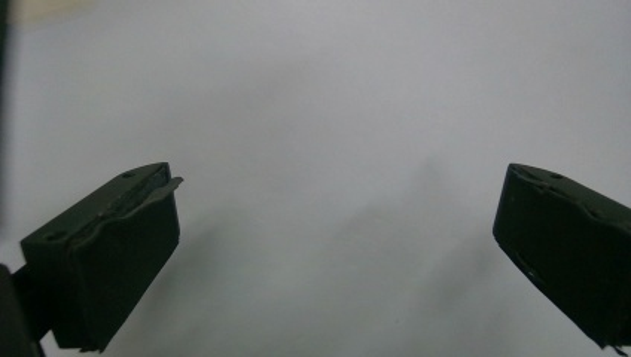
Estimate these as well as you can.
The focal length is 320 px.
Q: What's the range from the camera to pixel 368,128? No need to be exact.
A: 5 inches
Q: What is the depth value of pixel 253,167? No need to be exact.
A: 5 inches
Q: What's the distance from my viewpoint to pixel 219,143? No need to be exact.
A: 5 inches
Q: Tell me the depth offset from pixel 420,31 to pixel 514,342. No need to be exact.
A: -2 inches
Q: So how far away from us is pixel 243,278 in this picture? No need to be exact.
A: 4 inches
